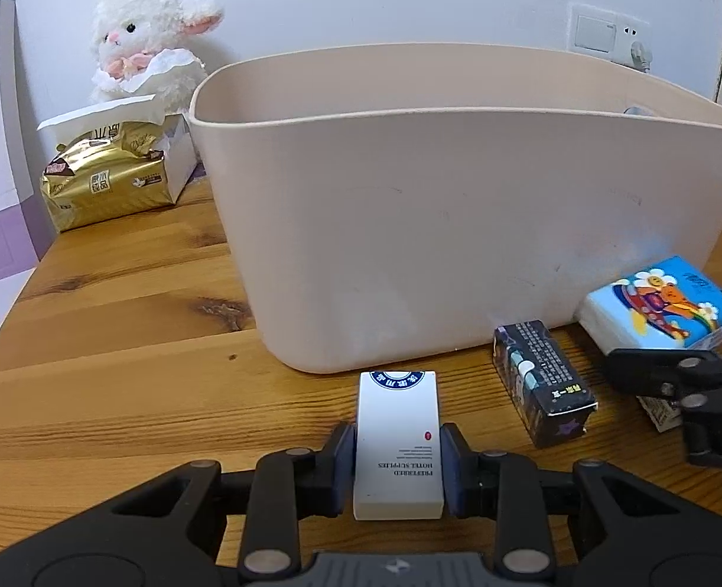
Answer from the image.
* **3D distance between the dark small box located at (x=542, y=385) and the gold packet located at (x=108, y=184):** 37.3 cm
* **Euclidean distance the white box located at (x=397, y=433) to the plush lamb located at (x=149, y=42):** 46.2 cm
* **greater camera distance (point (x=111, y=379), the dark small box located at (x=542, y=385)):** point (x=111, y=379)
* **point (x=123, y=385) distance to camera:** 20.4 cm
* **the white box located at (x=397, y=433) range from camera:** 14.9 cm
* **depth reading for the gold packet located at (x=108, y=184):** 34.0 cm
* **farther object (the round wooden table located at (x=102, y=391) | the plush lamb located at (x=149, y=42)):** the plush lamb
